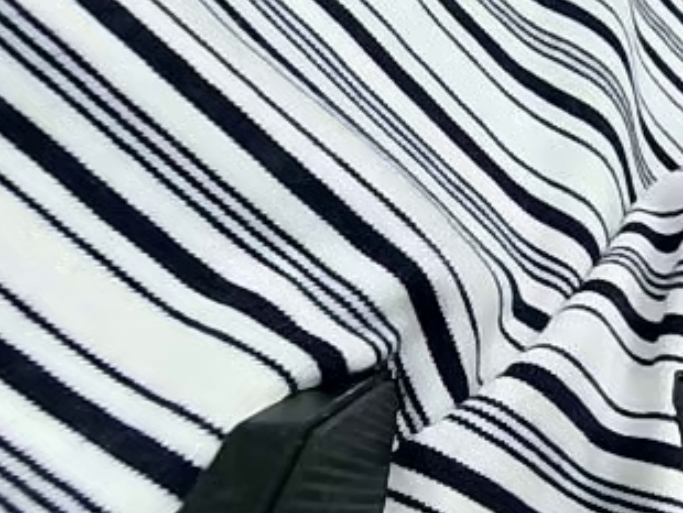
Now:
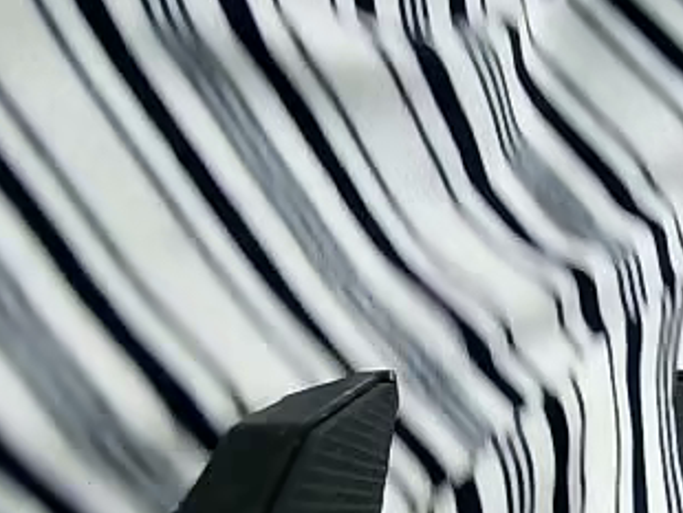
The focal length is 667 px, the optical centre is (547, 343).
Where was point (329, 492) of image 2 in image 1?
on the gripper
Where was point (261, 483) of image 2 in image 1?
on the gripper
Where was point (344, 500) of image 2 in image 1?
on the gripper
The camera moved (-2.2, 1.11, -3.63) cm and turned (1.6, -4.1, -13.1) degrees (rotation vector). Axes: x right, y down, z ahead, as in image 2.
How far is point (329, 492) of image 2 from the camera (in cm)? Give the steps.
In image 1: it moves with the camera, so can't triangulate
Estimated depth ~ 7.5 cm
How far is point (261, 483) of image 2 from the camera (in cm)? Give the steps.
In image 1: it moves with the camera, so can't triangulate
Estimated depth ~ 6.5 cm
